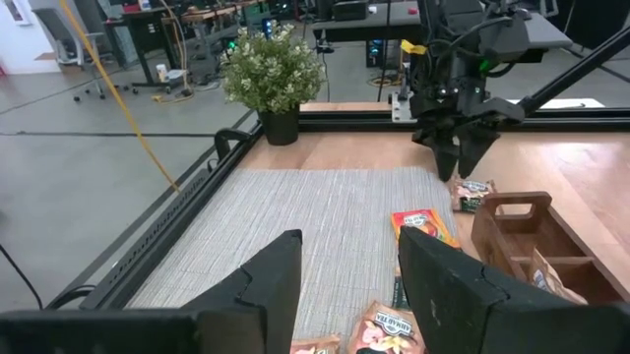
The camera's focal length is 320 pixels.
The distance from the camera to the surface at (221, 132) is 65 cm.
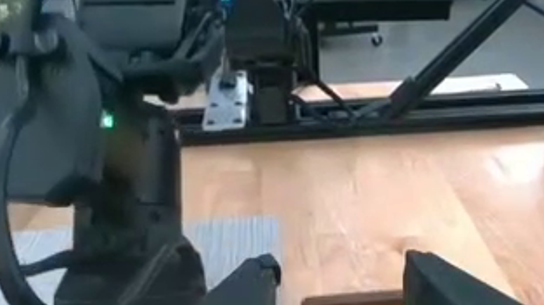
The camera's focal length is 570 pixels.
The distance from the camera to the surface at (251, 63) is 65 cm.
